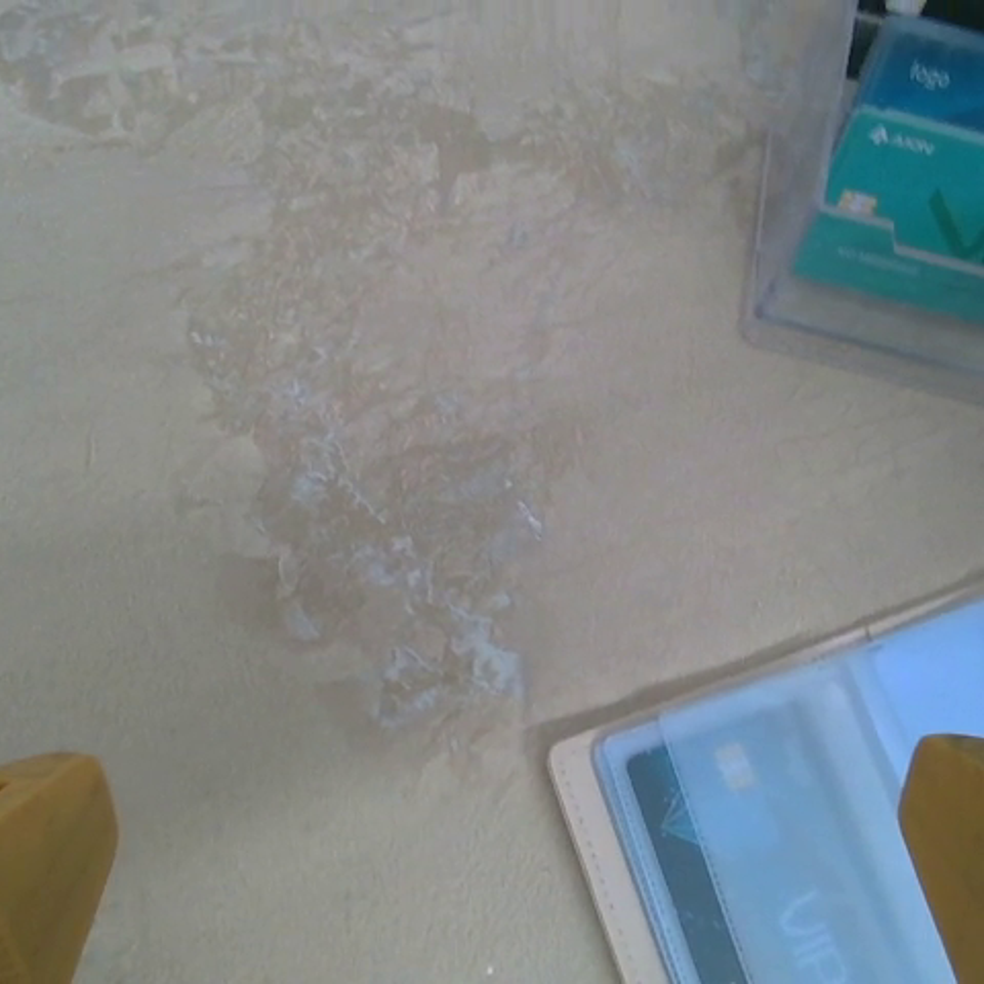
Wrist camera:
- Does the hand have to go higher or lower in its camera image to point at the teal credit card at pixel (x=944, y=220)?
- Up
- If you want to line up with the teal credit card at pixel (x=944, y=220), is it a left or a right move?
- Right
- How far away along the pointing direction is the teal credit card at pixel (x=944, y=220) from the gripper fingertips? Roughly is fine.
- 7 inches
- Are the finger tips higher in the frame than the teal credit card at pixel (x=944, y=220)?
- No
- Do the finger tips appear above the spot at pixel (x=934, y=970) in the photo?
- Yes
